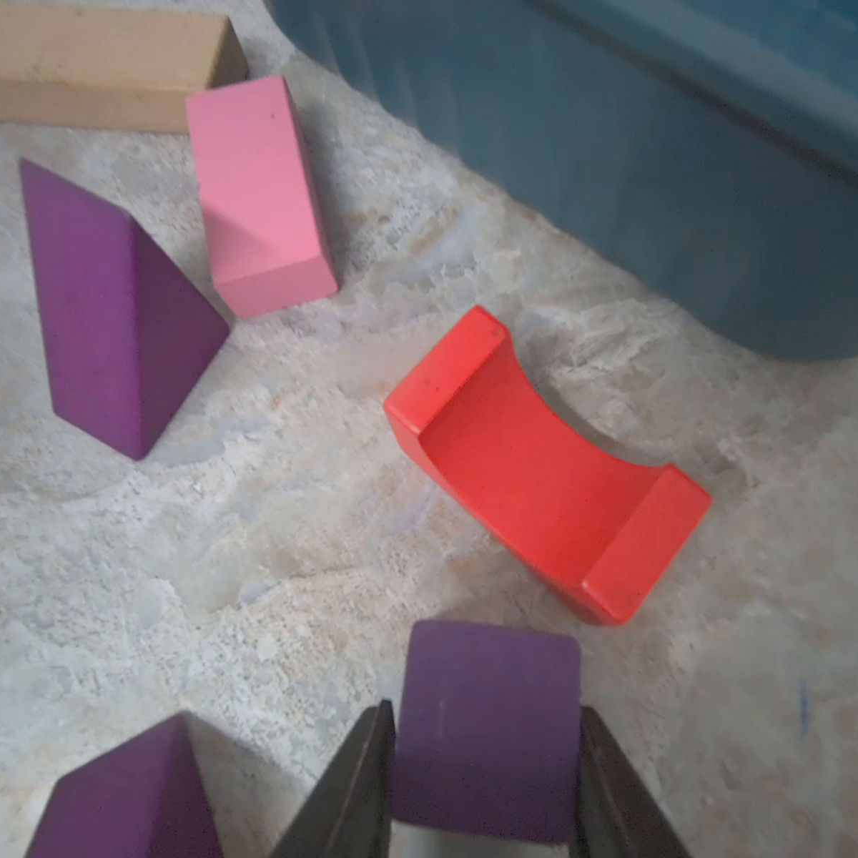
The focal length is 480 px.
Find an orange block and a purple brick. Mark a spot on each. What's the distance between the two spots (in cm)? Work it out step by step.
Orange block: at (592, 516), depth ~ 9.8 cm
Purple brick: at (487, 748), depth ~ 7.9 cm
Offset across the image ~ 3.9 cm
Depth offset = 9.8 - 7.9 = 1.9 cm
Straight-line distance = sqrt(offset across the image**2 + depth offset**2) = sqrt(3.9**2 + 1.9**2) = 4.3 cm
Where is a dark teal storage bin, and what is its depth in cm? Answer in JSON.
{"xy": [830, 165], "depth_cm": 7.2}
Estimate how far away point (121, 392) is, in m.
0.114
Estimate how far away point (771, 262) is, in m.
0.093
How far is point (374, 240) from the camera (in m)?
0.142
